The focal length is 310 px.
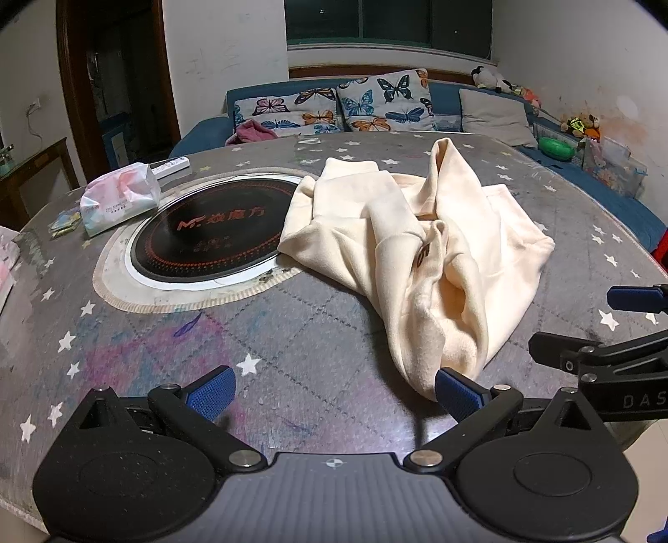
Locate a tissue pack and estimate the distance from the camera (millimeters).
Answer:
(121,199), 341 millimeters

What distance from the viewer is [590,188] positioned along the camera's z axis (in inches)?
48.12

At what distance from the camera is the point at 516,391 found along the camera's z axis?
0.089m

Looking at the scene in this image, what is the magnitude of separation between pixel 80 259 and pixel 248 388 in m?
0.328

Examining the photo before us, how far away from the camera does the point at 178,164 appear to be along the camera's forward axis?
0.495 m

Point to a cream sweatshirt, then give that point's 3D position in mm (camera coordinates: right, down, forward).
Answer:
(418, 242), at (56, -35, 205)

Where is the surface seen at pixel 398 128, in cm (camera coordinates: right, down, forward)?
(39.4, -103.2, 171.7)

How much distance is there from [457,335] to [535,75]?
300.9cm

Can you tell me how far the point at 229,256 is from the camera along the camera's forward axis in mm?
294

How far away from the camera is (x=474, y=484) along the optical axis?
0.048 metres

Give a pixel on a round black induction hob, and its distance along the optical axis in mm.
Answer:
(209, 234), 329 mm

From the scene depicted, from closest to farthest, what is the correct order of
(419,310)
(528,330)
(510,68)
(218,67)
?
(419,310) → (528,330) → (218,67) → (510,68)

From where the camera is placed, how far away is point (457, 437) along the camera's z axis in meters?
0.067

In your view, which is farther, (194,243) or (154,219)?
(154,219)

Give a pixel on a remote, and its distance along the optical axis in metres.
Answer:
(169, 167), 0.486 metres

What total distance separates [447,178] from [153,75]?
3877 millimetres

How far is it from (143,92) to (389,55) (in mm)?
2776

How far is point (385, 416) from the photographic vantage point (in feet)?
0.549

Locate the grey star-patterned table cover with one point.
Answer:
[292,334]

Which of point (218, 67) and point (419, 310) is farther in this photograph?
point (218, 67)

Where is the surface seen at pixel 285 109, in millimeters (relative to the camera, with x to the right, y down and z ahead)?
(-298, -1087, 1582)

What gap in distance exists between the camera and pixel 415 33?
203.4 centimetres
